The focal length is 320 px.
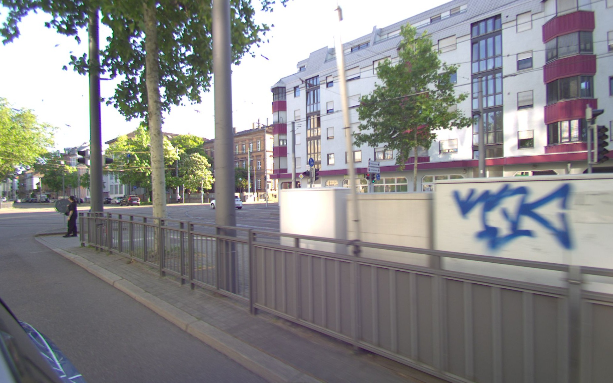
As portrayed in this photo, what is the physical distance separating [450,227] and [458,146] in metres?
26.4

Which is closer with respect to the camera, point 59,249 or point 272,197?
point 59,249

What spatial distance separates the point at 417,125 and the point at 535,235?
1515cm

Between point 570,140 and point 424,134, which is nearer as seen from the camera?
point 424,134

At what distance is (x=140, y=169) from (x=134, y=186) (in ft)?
30.6

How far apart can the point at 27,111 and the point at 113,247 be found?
277ft

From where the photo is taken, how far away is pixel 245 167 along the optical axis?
74.8m

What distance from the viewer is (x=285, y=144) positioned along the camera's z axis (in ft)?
129

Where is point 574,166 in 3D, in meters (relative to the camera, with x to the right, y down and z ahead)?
(18.00, -1.51, 20.99)

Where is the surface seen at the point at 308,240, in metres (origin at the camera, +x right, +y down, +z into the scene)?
(0.27, 1.81, 11.88)

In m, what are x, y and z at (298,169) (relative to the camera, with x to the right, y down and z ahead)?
(-0.45, -2.40, 37.86)

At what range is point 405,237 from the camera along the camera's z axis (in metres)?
2.61

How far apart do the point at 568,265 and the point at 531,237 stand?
23cm

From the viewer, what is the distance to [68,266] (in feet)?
24.5

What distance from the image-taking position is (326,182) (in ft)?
114

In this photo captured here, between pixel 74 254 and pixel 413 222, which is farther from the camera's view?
pixel 74 254

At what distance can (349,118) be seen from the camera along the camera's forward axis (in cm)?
261

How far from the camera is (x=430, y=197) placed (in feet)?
90.1

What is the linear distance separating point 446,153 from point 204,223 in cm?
1990

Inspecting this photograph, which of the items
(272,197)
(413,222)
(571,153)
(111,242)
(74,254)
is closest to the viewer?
(413,222)

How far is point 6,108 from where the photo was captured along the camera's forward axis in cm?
6446

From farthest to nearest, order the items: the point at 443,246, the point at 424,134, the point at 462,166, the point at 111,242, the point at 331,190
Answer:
the point at 331,190 → the point at 462,166 → the point at 424,134 → the point at 111,242 → the point at 443,246

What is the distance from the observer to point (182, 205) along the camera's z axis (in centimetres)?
6079
